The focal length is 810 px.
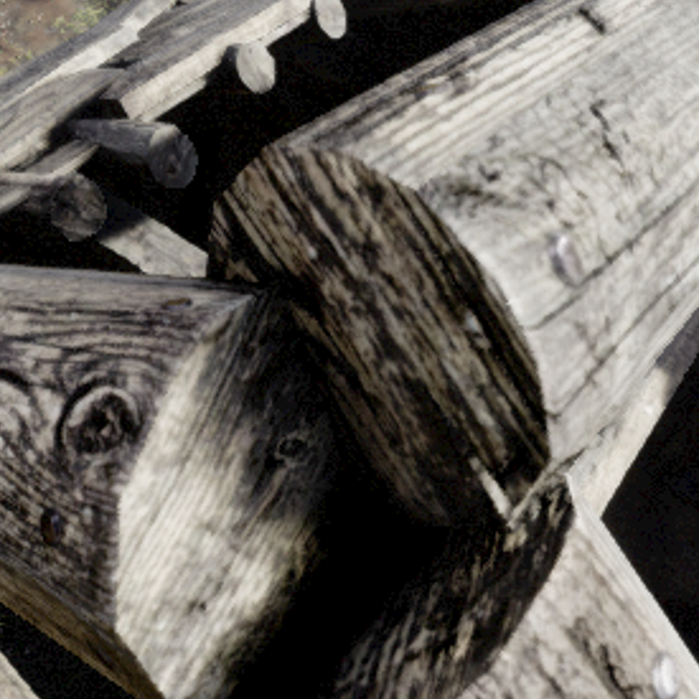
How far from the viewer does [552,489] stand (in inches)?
36.4

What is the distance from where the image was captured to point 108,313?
0.91 metres

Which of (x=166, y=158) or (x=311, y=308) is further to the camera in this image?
(x=166, y=158)

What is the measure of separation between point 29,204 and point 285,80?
11.5 feet

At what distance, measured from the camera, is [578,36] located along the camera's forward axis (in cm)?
92

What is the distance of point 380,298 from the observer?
2.57 feet

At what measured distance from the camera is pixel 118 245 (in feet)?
15.7

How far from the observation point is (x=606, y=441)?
460cm

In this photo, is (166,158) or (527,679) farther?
(166,158)

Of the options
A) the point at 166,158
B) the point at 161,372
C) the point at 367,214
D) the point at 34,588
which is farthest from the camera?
the point at 166,158

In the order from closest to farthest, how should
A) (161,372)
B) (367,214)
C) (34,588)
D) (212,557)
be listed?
(367,214), (161,372), (212,557), (34,588)

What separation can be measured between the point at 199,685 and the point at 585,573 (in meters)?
0.39

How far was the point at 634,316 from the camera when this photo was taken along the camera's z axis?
83 centimetres

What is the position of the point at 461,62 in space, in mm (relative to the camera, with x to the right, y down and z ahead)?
(120, -319, 883)

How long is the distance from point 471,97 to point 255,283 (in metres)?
0.30

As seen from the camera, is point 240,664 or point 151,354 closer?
point 151,354

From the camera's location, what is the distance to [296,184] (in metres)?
0.77

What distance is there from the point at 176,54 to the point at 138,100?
1.63 feet

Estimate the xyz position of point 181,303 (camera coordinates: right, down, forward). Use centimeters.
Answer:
(-19, -5, 88)

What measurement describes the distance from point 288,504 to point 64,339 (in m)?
0.31

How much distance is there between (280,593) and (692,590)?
811 centimetres

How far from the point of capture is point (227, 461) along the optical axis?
840 millimetres

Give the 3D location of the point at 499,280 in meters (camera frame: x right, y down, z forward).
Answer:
(0.12, -0.06, 0.68)
